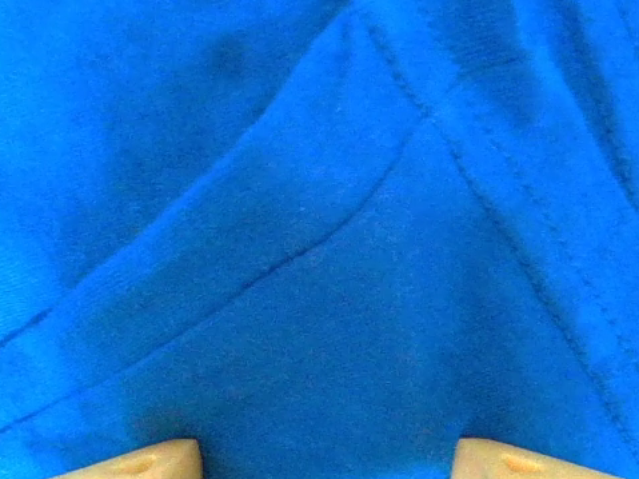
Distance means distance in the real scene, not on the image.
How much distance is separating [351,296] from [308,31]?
0.04 meters

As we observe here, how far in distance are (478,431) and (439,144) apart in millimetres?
50

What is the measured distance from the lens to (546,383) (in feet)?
0.29

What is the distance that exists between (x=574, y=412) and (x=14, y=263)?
3.89 inches

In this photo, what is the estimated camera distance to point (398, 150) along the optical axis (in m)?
0.08

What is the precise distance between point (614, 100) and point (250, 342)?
6.9 cm

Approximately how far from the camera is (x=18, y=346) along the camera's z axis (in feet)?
0.29

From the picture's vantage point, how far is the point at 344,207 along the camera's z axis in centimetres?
8.3

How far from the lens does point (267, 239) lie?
0.276 feet

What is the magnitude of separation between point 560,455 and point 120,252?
0.277 ft

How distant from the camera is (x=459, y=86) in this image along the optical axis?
8.0cm

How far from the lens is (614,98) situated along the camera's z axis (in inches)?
3.13

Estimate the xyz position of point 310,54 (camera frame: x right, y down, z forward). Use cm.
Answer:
(-0.1, -2.8, 8.0)

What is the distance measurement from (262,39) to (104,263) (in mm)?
43

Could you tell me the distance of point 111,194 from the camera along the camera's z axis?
0.08 metres

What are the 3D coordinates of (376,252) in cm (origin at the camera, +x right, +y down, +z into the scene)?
(0.9, 0.2, 8.5)

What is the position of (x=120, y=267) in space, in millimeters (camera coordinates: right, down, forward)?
(-32, 5, 85)

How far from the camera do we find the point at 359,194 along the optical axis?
83 millimetres
